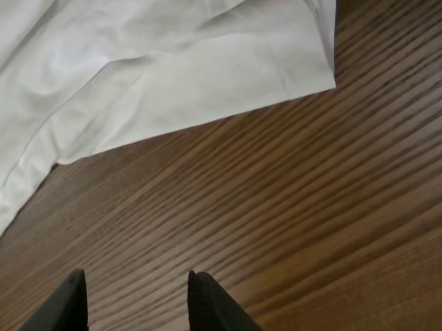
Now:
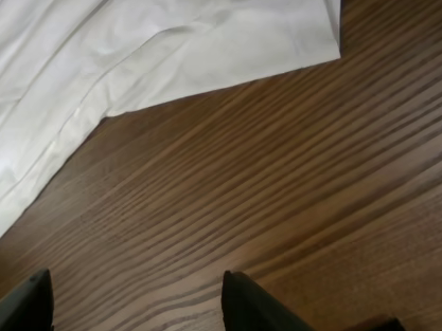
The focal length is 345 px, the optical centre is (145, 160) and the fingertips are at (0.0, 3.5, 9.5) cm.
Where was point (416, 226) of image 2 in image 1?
[420, 265]
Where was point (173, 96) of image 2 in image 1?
[135, 138]
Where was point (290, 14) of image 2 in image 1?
[273, 38]
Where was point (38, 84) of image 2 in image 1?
out of view
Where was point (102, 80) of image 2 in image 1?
[46, 125]
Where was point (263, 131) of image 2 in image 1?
[245, 171]
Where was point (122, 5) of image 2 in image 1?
[57, 36]
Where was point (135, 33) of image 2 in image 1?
[78, 67]
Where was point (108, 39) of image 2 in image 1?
[46, 77]
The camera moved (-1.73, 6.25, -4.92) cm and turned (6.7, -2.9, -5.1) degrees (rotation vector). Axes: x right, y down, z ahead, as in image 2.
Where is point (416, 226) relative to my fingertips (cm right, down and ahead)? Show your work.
Match in image 1: (420, 265)
Lens distortion: small
Corrected for the turn = (420, 265) rotated by (-6.7, 2.9, 5.1) degrees = (451, 344)
Shift in y = 344 - 226 = 118 px
Pixels from centre = 344 - 160 = 184 px
Depth = (focal length · move down - pixels from centre · move ahead) / shift = (345 · 6.25 - 184 · (-4.92)) / 118 = (2156.25 - (-905.28)) / 118 = 3061.53 / 118 = 25.9 cm
Right of the camera ≈ 20.6 cm
Down from the camera ≈ 5.1 cm
Offset = (right, down, depth) - fingertips = (20.6, 5.1, 25.9) - (0.0, 3.5, 9.5) = (20.6, 1.6, 16.4) cm
Between the fingers? no
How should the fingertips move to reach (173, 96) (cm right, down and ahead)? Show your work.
Match in image 1: (135, 138)
Lens distortion: small
Corrected for the turn = (135, 138) rotated by (-6.7, 2.9, 5.1) degrees = (153, 178)
Shift in y = 178 - 96 = 82 px
Pixels from centre = 178 - 160 = 18 px
Depth = (focal length · move down - pixels from centre · move ahead) / shift = (345 · 6.25 - 18 · (-4.92)) / 82 = (2156.25 - (-88.56)) / 82 = 2244.81 / 82 = 27.4 cm
Right of the camera = (x - centre x) · depth / focal length = (173 - 145) · 27.4 / 345 = 2.2 cm
Down from the camera = (y - centre y) · depth / focal length = (96 - 160) · 27.4 / 345 = -5.1 cm
Offset = (right, down, depth) - fingertips = (2.2, -5.1, 27.4) - (0.0, 3.5, 9.5) = (2.2, -8.6, 17.9) cm
Between the fingers? no
